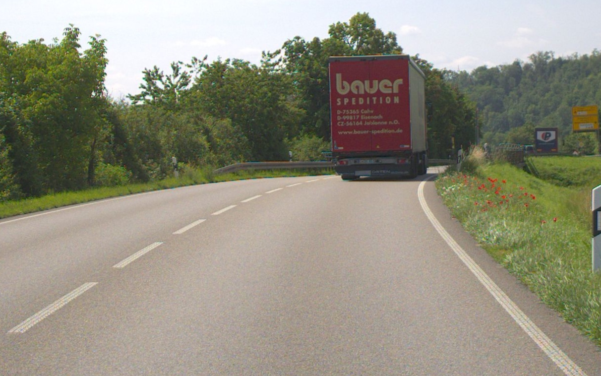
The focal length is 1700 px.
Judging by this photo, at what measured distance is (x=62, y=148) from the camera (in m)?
52.0

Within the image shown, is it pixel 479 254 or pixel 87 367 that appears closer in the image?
pixel 87 367

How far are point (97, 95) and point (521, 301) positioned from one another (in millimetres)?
40673

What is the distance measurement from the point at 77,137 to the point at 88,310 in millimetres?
38727

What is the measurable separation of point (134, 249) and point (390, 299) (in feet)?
21.6

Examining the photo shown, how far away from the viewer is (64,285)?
16.4 metres

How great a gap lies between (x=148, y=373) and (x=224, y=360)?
621 millimetres

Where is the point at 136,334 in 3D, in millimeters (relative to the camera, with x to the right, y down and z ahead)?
(-1189, 1057, 12372)

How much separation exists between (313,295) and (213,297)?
93 centimetres

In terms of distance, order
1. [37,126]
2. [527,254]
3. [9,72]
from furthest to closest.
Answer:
[9,72] > [37,126] > [527,254]

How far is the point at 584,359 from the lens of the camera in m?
11.2

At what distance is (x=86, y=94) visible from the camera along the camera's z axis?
53.5 metres

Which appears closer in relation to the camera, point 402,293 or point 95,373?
point 95,373

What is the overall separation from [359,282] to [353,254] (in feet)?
12.0

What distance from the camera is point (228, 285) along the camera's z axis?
1623cm

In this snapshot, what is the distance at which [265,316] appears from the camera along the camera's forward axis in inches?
537

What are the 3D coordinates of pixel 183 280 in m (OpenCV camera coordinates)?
(-1.17, 0.92, 17.04)

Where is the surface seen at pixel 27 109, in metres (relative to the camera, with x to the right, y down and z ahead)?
(-7.60, -2.17, 47.22)

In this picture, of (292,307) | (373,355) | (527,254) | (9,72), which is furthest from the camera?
(9,72)

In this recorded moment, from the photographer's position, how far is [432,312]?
1396 centimetres

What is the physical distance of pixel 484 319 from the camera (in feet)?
44.4

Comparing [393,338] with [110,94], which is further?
[110,94]

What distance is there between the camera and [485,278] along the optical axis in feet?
56.1
